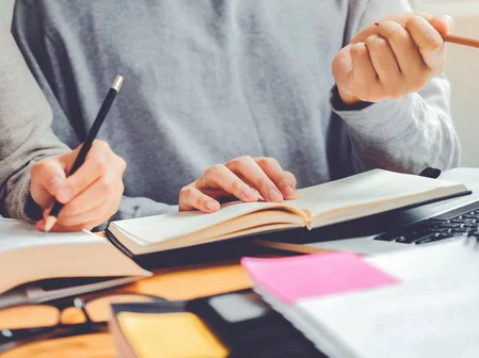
Give me the depth of the pink sticky note. Answer in cm. -> Around 52.9 centimeters.
Would pixel <90, 62> be farther from the viewpoint than the black pencil at <88, 144>? -> Yes.
Estimate how far from the lens pixel <65, 206> is. Answer in cm. -> Around 77.6 centimeters.
Check: pixel <60, 295> nearer than 120 centimeters to camera? -> Yes.
what is distance of the open notebook at <285, 214> to the camera
Answer in cm. -> Around 72.9 centimeters.
What distance is there between the black pencil at <88, 144> and pixel <73, 204>, in cm? -> Around 4.8 centimeters.
Camera-to-pixel <73, 204> range, in cm? -> Around 77.9 centimeters.
